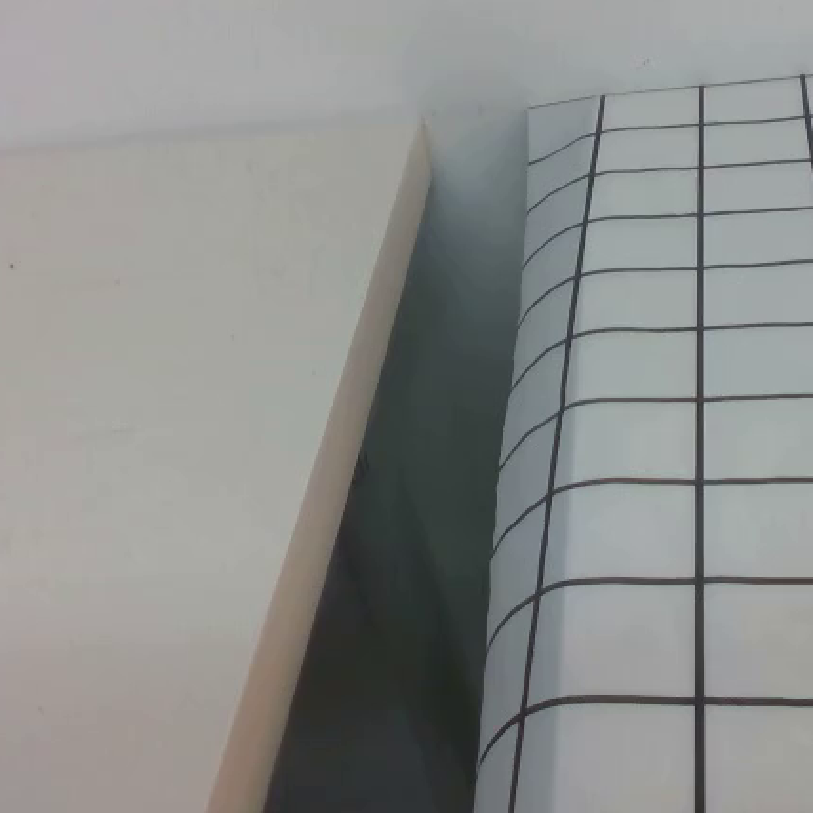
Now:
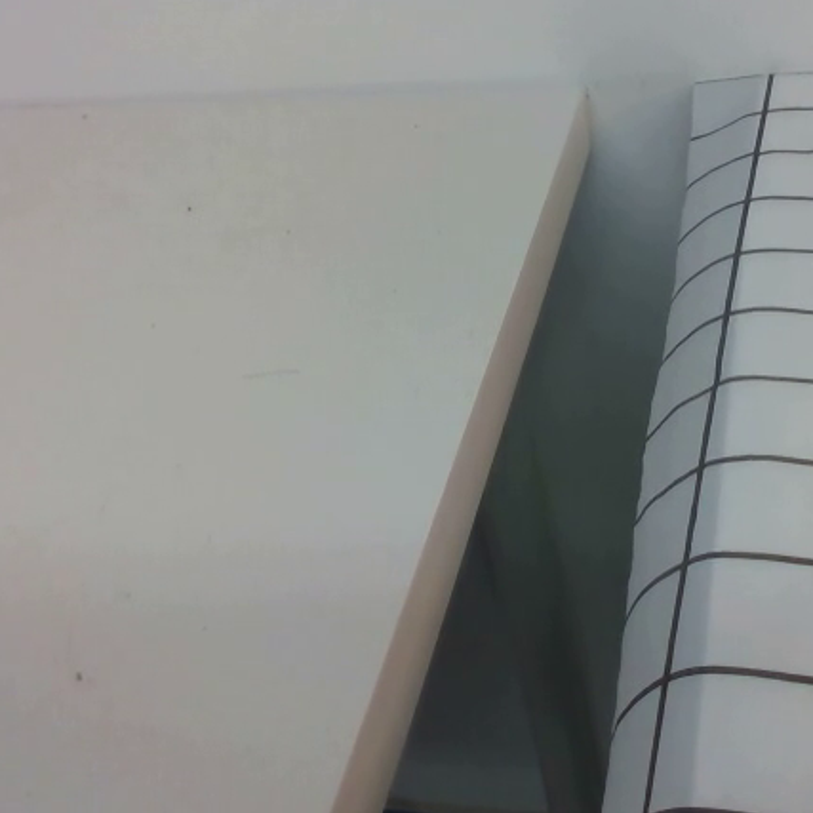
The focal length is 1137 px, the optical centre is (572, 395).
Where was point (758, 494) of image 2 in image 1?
[607, 517]
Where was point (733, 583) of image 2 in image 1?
[585, 610]
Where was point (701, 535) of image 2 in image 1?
[553, 564]
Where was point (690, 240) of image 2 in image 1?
[533, 265]
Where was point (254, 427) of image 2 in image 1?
[87, 492]
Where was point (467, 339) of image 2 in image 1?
[310, 382]
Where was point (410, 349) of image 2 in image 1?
[250, 396]
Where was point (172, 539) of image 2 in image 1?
[2, 619]
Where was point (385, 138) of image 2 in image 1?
[218, 178]
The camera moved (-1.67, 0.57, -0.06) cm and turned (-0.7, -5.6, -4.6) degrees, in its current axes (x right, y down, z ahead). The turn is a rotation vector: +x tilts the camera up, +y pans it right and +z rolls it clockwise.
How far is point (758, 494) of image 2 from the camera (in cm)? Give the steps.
Same point in image 1: (607, 517)
Lens distortion: small
With the camera's turn undone = (607, 517) rotated by (0.7, 5.6, 4.6) degrees = (709, 511)
Shift in x = 709 - 758 = -49 px
Pixels from centre = 709 - 572 = 137 px
Depth = (focal length * move right - pixels from centre * move ahead) / shift = (1137 * (-1.67) - 137 * (-0.06)) / (-49) = (-1898.79 - (-8.22)) / (-49) = -1890.57 / (-49) = 38.6 cm
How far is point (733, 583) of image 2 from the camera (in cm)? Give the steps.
Same point in image 1: (585, 610)
Lens distortion: small
With the camera's turn undone = (585, 610) rotated by (0.7, 5.6, 4.6) degrees = (680, 602)
Shift in x = 680 - 733 = -53 px
Pixels from centre = 680 - 572 = 108 px
Depth = (focal length * move right - pixels from centre * move ahead) / shift = (1137 * (-1.67) - 108 * (-0.06)) / (-53) = (-1898.79 - (-6.48)) / (-53) = -1892.31 / (-53) = 35.7 cm
